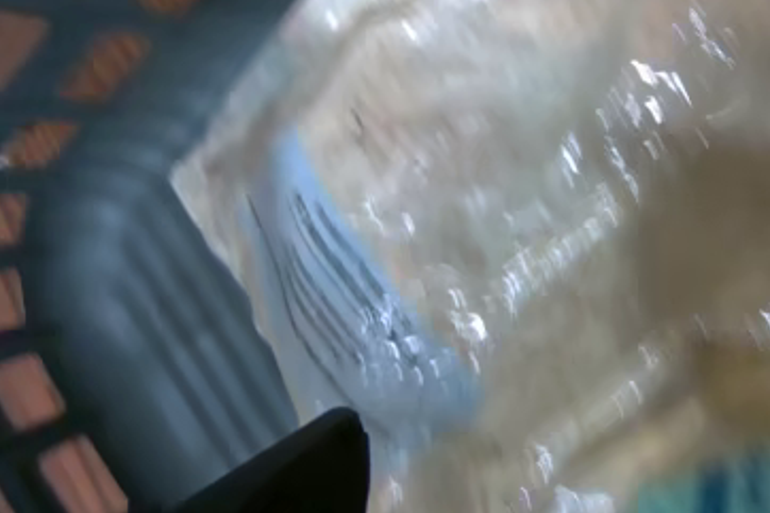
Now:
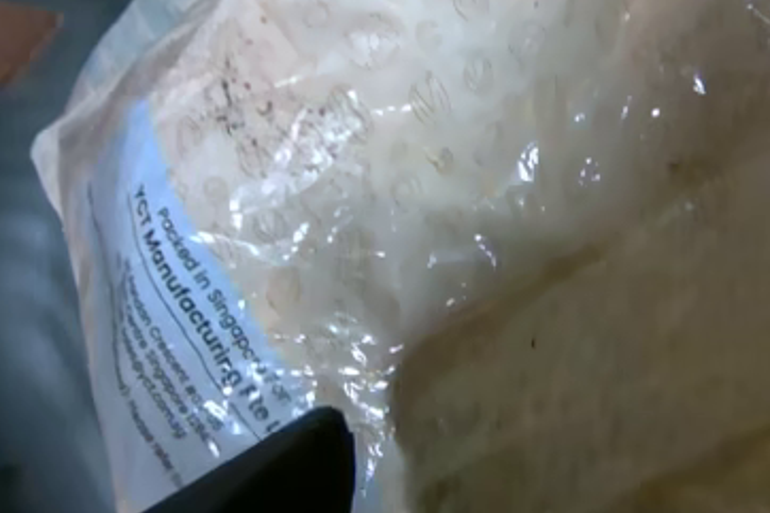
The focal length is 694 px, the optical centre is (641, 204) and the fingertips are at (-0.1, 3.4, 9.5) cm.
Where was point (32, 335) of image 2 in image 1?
[108, 302]
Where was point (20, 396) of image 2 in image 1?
[99, 351]
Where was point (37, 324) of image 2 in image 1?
[112, 293]
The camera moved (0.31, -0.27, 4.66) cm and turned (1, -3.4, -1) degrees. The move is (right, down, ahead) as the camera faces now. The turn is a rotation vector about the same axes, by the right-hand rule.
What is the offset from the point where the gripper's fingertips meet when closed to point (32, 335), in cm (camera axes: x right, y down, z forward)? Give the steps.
Same point in image 1: (108, 302)
Lens distortion: small
Corrected for the turn = (108, 302) rotated by (-1, 3.4, 1) degrees = (168, 301)
Shift in x = 168 - 32 = 136 px
Pixels from centre = 168 - 641 = -473 px
Depth = (focal length × move right - pixels from centre × move ahead) / shift = (694 × 0.31 - (-473) × 4.66) / 136 = (215.14 - (-2204.18)) / 136 = 2419.32 / 136 = 17.8 cm
Right of the camera ≈ -15.9 cm
Down from the camera ≈ 3.4 cm
Offset = (right, down, depth) - fingertips = (-15.9, 3.4, 17.8) - (-0.1, 3.4, 9.5) = (-15.8, 0.0, 8.3) cm
Would the fingertips close on that exact spot? no
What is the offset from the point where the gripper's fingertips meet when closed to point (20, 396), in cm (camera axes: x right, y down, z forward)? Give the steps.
Same point in image 1: (99, 351)
Lens distortion: small
Corrected for the turn = (99, 351) rotated by (-1, 3.4, 1) degrees = (158, 348)
Shift in x = 158 - 20 = 138 px
Pixels from centre = 158 - 641 = -483 px
Depth = (focal length × move right - pixels from centre × move ahead) / shift = (694 × 0.31 - (-483) × 4.66) / 138 = (215.14 - (-2250.78)) / 138 = 2465.92 / 138 = 17.9 cm
Right of the camera ≈ -16.3 cm
Down from the camera ≈ 5.0 cm
Offset = (right, down, depth) - fingertips = (-16.3, 5.0, 17.9) - (-0.1, 3.4, 9.5) = (-16.2, 1.6, 8.4) cm
Would the fingertips close on that exact spot? no
